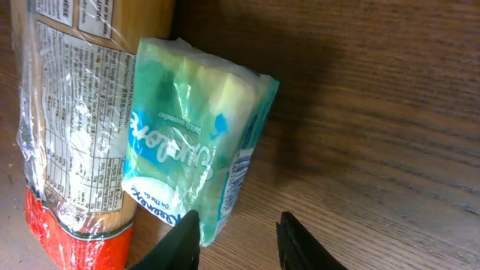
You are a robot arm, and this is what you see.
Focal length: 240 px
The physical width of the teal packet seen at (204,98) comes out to 51 millimeters.
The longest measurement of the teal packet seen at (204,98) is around 72 millimeters.
